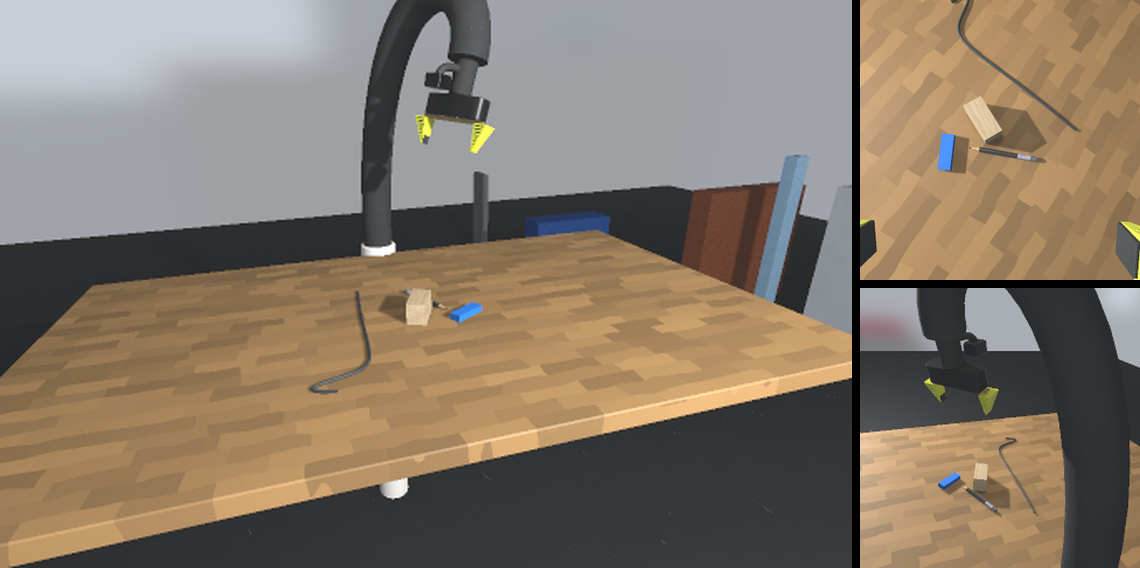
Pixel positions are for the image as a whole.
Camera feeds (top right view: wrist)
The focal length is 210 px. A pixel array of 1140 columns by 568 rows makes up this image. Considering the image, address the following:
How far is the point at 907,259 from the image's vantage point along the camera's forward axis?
36.1cm

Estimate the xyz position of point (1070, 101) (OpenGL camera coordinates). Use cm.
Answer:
(14.6, 7.9, -40.8)

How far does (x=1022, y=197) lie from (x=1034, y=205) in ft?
0.081

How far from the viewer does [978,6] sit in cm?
44.2

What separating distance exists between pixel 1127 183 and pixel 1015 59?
0.335 metres

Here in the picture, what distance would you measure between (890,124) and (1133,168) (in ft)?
1.553

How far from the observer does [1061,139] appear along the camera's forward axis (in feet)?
1.297

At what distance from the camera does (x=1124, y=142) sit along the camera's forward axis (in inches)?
15.56

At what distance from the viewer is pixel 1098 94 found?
0.411 meters

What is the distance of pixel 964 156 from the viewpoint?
0.389 m

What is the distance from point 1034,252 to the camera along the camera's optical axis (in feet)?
1.187

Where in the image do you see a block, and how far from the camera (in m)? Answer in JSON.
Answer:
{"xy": [983, 120], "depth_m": 0.360}

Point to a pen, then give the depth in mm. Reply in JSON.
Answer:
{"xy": [1004, 153], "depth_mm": 381}

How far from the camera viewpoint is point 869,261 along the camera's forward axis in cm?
36.0

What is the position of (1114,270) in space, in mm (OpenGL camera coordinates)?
(210, -238, -356)

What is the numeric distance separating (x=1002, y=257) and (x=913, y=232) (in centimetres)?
15.9
